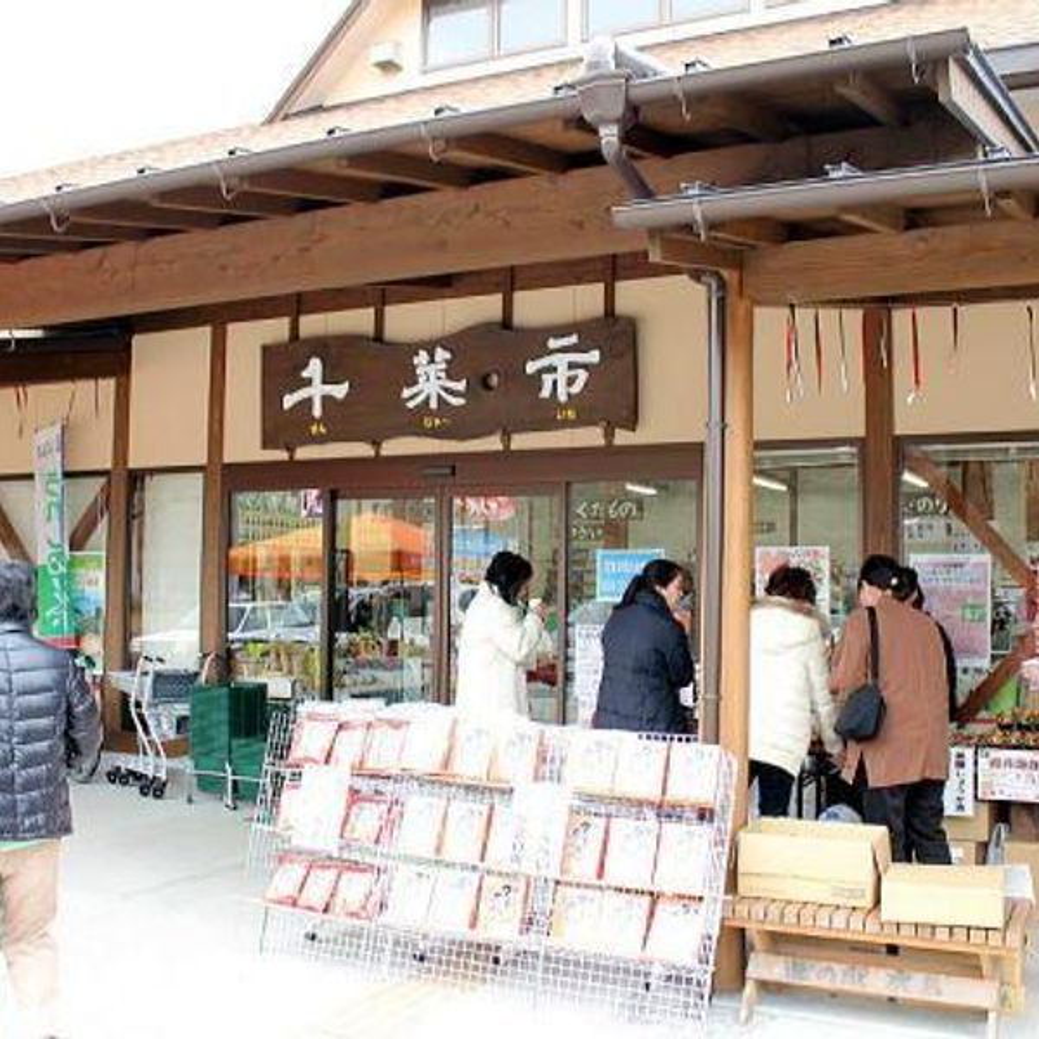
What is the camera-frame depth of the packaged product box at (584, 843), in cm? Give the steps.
Edges: (589, 812), (580, 881)
Real size across the line of sight ~ 27.0 cm
Size in the image = sqrt((589 - 580)**2 + (881 - 812)**2) = 70 px
Focal length ~ 1340 px
Depth = focal length * real size / size in the image = 1340 * 27.0 / 70 = 516.9 cm
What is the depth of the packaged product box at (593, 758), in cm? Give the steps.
Edges: (590, 729), (590, 794)
Real size across the line of sight ~ 25.8 cm
Size in the image = 794 - 729 = 65 px
Depth = focal length * real size / size in the image = 1340 * 25.8 / 65 = 531.9 cm
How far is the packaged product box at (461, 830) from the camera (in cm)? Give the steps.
Edges: (469, 800), (459, 863)
Real size across the line of sight ~ 25.9 cm
Size in the image = sqrt((469 - 459)**2 + (863 - 800)**2) = 64 px
Depth = focal length * real size / size in the image = 1340 * 25.9 / 64 = 542.3 cm
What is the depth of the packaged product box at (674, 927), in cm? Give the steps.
Edges: (674, 897), (674, 965)
Real size across the line of sight ~ 25.3 cm
Size in the image = 965 - 897 = 68 px
Depth = focal length * real size / size in the image = 1340 * 25.3 / 68 = 498.6 cm
